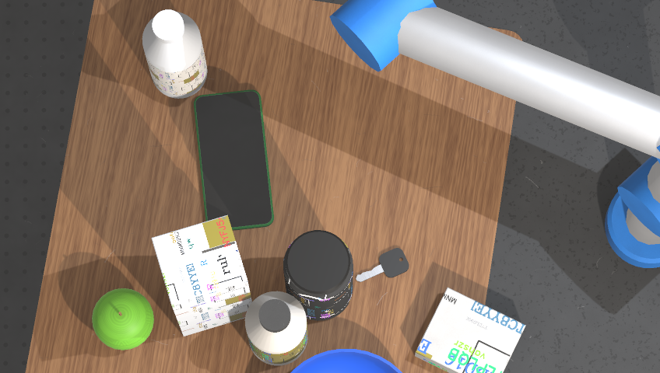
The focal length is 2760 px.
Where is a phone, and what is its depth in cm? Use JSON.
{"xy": [233, 158], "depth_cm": 275.9}
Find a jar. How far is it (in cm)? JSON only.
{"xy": [319, 273], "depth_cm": 258.7}
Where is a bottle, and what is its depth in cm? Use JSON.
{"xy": [174, 54], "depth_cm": 264.0}
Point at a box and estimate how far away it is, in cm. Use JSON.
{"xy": [203, 275], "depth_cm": 253.8}
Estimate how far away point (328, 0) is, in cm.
280.1
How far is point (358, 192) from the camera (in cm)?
276.0
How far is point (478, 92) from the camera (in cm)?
278.0
